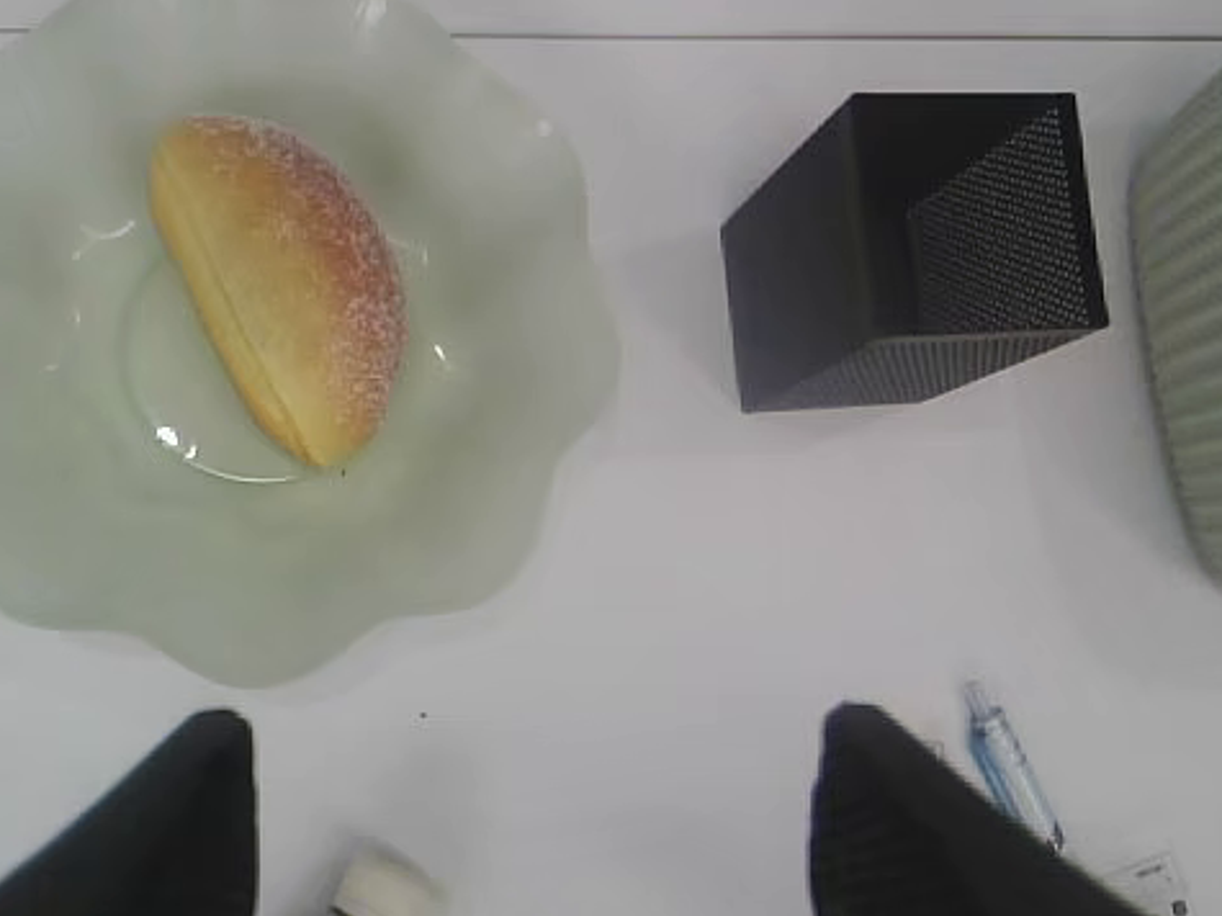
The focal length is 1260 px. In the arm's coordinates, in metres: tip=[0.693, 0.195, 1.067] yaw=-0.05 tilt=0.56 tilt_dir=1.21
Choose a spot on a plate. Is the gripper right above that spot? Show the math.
Plate: pixel (27, 533)
Where the gripper would land: (343, 710)
Gap right in the picture ≈ -0.095 m
Gap up in the picture ≈ 0.050 m
Picture right, in the arm's axes = (cos(yaw), sin(yaw)) = (cos(-0.05), sin(-0.05)) = (0.999, -0.050)
Picture up, in the arm's axes = (-sin(yaw), cos(yaw)) = (0.050, 0.999)
Move = gap right × picture right + gap up × picture up = -0.095 × (0.999, -0.050) + 0.050 × (0.050, 0.999) = (-0.092, 0.055) m
New position = tip + move = (0.693, 0.195) + (-0.092, 0.055) = (0.601, 0.250) m
Distance to move = √((-0.092)² + 0.055²) = 0.107 m
Lined up (within 0.02 m)? 0.107 ≥ 0.02, so no
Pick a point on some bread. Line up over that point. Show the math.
Bread: pixel (284, 279)
Where the gripper would land: (343, 710)
Gap right in the picture ≈ -0.025 m
Gap up in the picture ≈ 0.125 m
Picture right, in the arm's axes = (cos(yaw), sin(yaw)) = (cos(-0.05), sin(-0.05)) = (0.999, -0.050)
Picture up, in the arm's axes = (-sin(yaw), cos(yaw)) = (0.050, 0.999)
Move = gap right × picture right + gap up × picture up = -0.025 × (0.999, -0.050) + 0.125 × (0.050, 0.999) = (-0.019, 0.126) m
New position = tip + move = (0.693, 0.195) + (-0.019, 0.126) = (0.674, 0.321) m
Distance to move = √((-0.019)² + 0.126²) = 0.127 m
Lined up before the move (within 0.02 m)? 0.127 ≥ 0.02, so no
